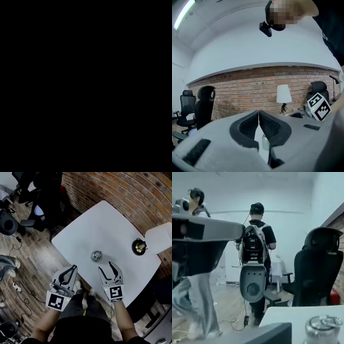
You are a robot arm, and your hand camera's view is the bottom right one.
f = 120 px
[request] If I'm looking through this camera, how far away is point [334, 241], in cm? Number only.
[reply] 69.3
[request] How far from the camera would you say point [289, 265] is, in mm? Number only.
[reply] 3540
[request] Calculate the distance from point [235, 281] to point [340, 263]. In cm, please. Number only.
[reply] 375.6
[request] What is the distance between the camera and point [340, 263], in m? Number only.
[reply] 0.822
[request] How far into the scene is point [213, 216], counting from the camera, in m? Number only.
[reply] 4.409
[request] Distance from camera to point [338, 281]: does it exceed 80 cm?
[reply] Yep.
